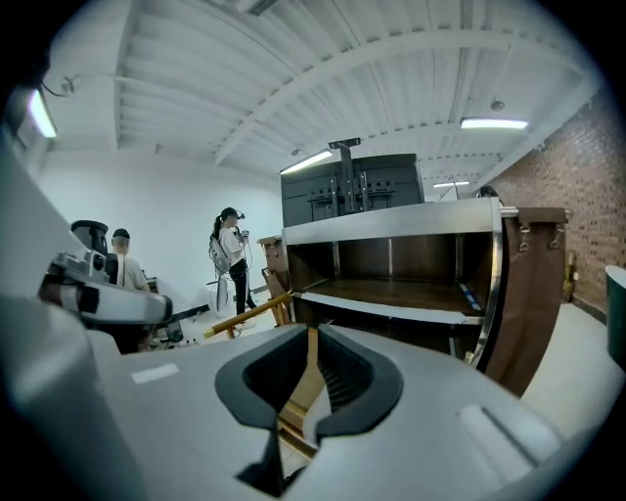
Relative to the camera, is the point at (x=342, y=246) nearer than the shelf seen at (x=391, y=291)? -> No
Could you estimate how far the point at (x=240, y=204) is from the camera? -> 287cm
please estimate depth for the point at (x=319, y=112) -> 177cm
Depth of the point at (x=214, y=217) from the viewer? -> 245cm
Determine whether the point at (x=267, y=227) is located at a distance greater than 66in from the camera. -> Yes
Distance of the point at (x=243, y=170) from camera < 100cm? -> No
